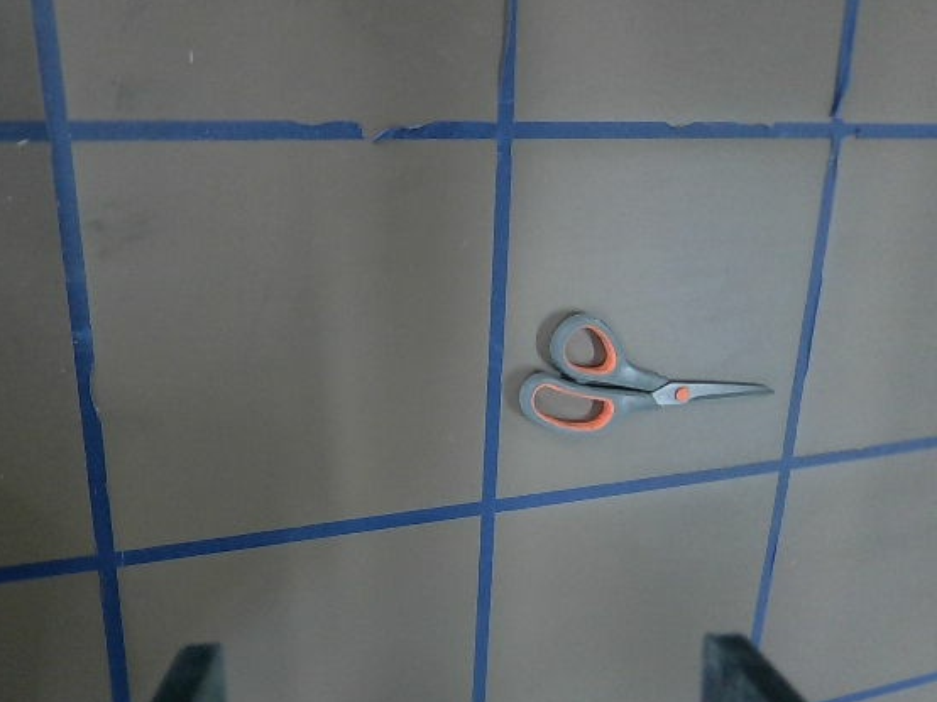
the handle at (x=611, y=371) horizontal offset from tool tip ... 12.1cm right
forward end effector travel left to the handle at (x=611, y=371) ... 35.1cm
